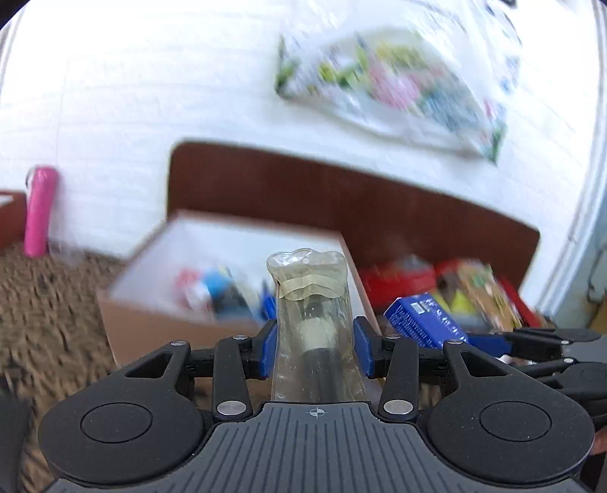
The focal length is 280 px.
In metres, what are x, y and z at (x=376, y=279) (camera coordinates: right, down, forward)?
(0.109, 0.039, 0.488)

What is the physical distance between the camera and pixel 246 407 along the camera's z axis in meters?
0.061

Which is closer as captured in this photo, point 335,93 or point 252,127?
point 335,93

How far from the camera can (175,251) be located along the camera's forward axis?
454 millimetres

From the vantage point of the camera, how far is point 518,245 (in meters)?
0.559

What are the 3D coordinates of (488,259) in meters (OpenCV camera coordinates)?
(0.402, 0.005, 0.568)

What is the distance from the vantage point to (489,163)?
0.507 m

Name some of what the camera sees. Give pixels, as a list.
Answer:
- clear plastic packet (309,303)

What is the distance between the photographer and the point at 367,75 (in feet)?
1.275

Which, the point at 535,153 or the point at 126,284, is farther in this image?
the point at 535,153

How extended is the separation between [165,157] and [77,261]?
0.280 metres

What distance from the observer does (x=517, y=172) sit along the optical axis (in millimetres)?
520

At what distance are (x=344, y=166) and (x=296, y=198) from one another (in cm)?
10.1

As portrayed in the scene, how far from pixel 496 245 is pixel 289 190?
47.6 centimetres

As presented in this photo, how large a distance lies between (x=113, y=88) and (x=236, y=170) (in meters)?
0.319

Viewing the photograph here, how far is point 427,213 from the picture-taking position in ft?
1.687

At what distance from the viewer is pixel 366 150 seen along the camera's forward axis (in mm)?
481

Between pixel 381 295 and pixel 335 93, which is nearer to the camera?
pixel 335 93
